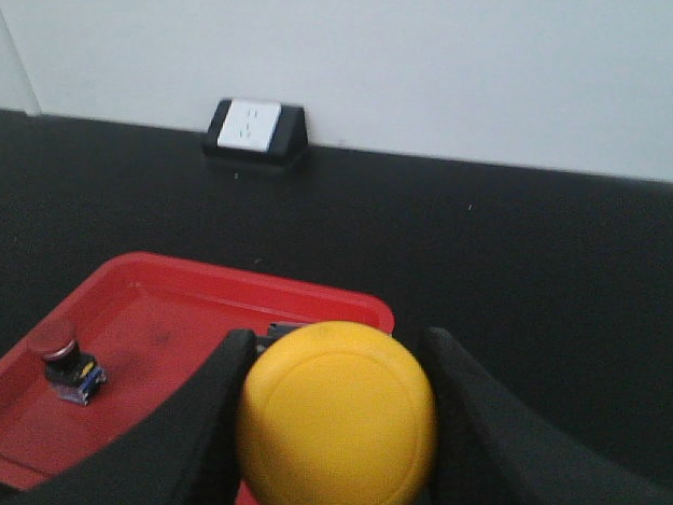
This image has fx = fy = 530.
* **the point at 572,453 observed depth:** 7.2cm
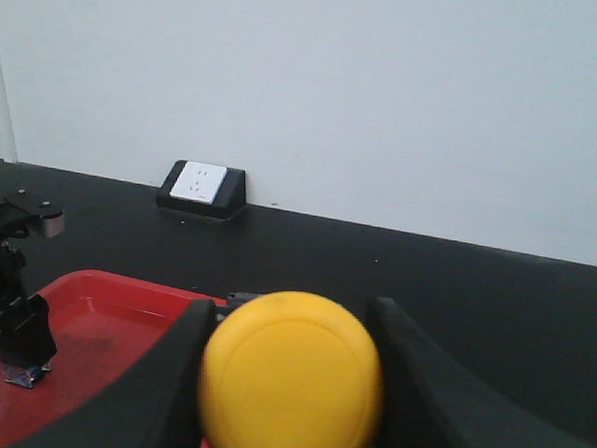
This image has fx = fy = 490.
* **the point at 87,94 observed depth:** 99.2cm
